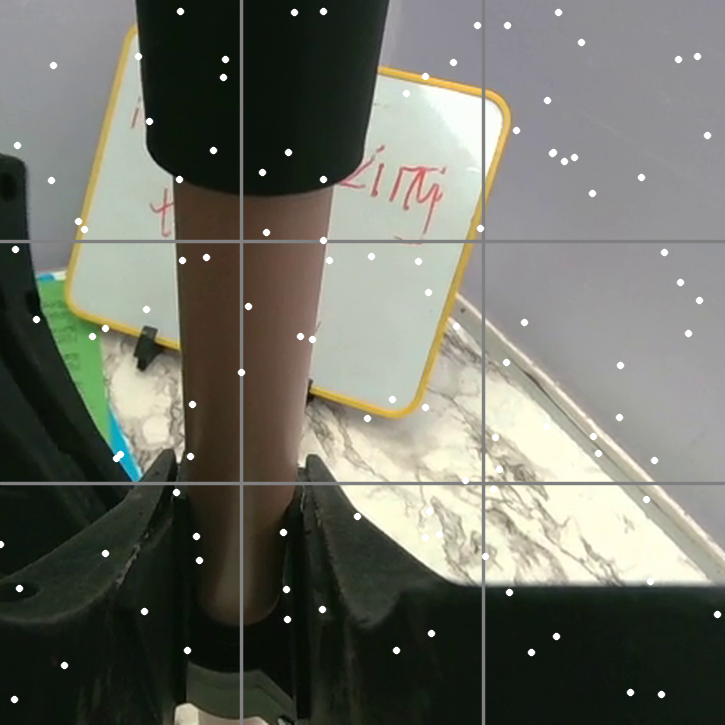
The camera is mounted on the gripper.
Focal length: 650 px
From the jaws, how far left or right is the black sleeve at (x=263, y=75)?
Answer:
right 0.4 cm
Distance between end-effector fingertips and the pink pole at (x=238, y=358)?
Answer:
6.4 cm
